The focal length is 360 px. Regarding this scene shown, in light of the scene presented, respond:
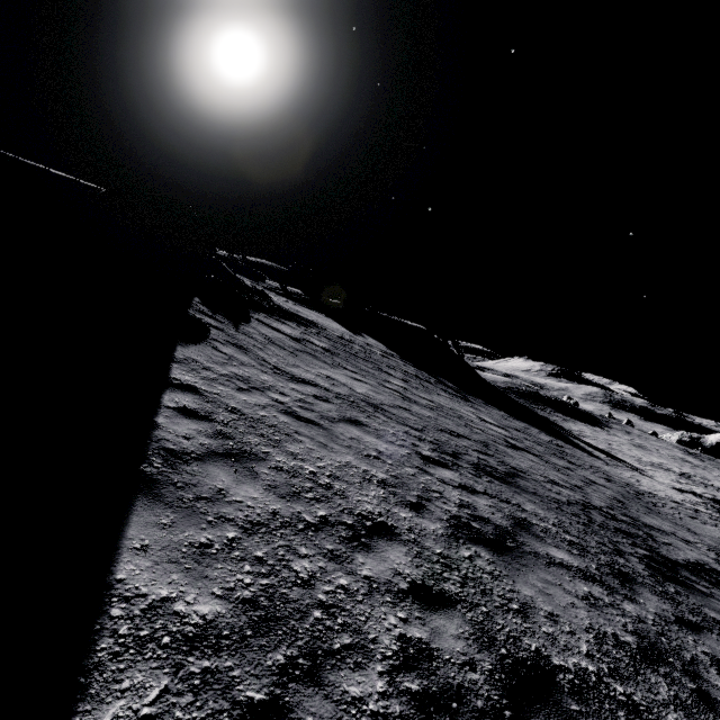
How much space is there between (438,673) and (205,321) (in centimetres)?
1024

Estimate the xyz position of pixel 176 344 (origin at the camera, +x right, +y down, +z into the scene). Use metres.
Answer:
(-4.16, -0.34, 8.14)

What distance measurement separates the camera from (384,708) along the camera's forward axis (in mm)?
2691

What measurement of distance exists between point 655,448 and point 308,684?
66.1 meters

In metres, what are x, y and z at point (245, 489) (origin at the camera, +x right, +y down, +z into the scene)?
(-1.41, 1.60, 4.43)

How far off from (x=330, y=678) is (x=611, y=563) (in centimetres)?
751

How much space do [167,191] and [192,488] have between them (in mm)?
15302

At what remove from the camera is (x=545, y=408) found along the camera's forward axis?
54844 mm

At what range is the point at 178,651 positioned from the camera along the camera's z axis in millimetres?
2438

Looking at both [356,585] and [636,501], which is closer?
[356,585]

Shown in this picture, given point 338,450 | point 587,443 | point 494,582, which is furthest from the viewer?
point 587,443

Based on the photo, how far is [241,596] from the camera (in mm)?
3037

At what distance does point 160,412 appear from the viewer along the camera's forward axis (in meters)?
5.23

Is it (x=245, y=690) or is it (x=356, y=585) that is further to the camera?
(x=356, y=585)

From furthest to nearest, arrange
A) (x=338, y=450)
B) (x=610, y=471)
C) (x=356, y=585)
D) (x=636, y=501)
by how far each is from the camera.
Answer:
(x=610, y=471)
(x=636, y=501)
(x=338, y=450)
(x=356, y=585)

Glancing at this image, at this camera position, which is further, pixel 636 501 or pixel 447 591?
pixel 636 501

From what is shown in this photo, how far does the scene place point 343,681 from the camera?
2748mm

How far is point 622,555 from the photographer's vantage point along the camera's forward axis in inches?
326

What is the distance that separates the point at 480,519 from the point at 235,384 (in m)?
5.56

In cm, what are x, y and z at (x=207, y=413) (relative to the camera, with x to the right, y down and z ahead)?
(-248, 87, 585)

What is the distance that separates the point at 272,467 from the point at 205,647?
2.70m

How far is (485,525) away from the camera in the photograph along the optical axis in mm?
6512

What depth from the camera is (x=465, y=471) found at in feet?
29.4
